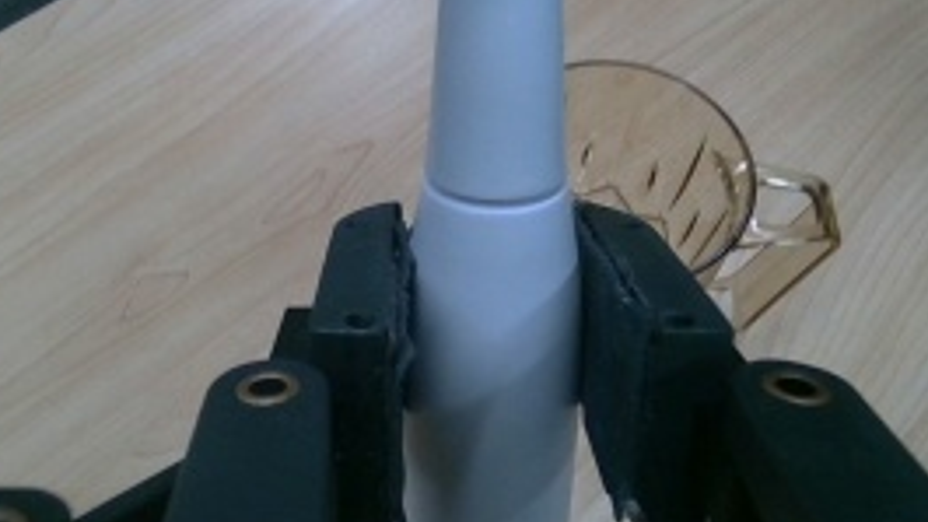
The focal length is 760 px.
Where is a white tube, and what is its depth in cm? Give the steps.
Position in the image: (488, 425)
Edges: (414, 224), (572, 224)
Apparent span = 572 - 414 = 158 px
Real span ≈ 1.8 cm
Depth = focal length · real span / apparent span = 760 · 1.8 / 158 = 8.7 cm
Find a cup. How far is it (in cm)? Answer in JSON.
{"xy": [740, 215], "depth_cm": 20.7}
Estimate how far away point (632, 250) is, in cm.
9.0
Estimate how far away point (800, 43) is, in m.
0.37
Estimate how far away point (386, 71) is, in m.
0.37
